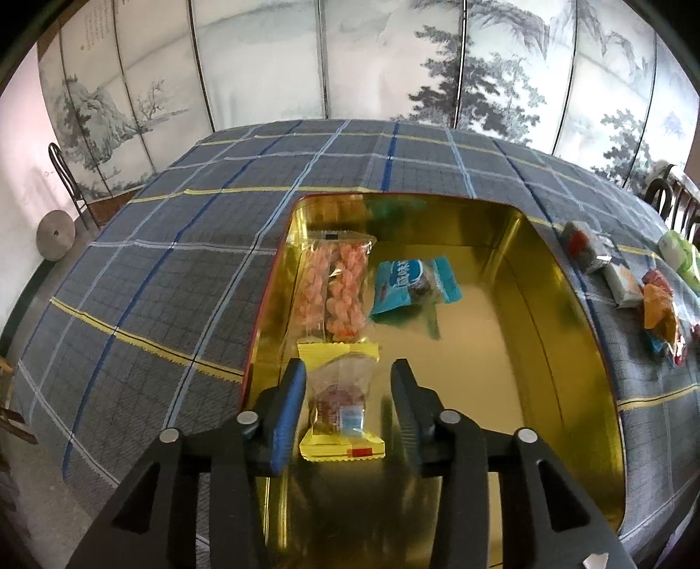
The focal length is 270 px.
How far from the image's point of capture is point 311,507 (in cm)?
10.5

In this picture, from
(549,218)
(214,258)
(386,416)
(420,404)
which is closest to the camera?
(420,404)

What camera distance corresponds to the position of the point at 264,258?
0.717 ft

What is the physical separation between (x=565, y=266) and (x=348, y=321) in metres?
0.231

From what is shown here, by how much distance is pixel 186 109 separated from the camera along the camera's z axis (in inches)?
32.02

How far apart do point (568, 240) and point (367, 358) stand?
0.267m

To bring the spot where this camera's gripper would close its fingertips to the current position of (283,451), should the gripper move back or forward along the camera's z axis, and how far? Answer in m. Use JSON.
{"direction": "back", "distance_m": 0.058}

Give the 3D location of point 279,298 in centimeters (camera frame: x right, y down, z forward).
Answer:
(-3.8, 0.1, 14.6)

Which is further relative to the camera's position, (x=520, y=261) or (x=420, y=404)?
(x=520, y=261)

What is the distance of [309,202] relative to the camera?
18.4 centimetres

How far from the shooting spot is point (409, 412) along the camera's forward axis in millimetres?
83

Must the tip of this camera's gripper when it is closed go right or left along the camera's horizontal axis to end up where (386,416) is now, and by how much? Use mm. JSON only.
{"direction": "right", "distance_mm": 21}

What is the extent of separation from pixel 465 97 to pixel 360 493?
110.2 centimetres

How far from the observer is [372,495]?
109 millimetres

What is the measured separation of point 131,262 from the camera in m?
0.229

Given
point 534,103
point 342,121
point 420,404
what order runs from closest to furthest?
point 420,404, point 342,121, point 534,103

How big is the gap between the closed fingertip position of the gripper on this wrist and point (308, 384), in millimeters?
21

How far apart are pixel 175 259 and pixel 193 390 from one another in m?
0.145

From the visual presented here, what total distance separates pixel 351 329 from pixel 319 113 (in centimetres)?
105.7

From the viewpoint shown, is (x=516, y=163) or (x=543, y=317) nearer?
(x=543, y=317)

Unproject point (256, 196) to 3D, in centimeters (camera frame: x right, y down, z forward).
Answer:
(-10.8, -11.8, 28.6)

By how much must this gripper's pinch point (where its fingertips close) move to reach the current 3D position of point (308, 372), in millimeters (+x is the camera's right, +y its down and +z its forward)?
(-20, 3, 1)

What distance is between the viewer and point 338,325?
0.496ft

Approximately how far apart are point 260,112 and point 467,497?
1.216 m

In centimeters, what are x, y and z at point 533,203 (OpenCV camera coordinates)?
(24.4, -12.4, 27.8)

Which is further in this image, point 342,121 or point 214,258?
point 342,121

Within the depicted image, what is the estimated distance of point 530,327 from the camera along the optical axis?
6.52 inches
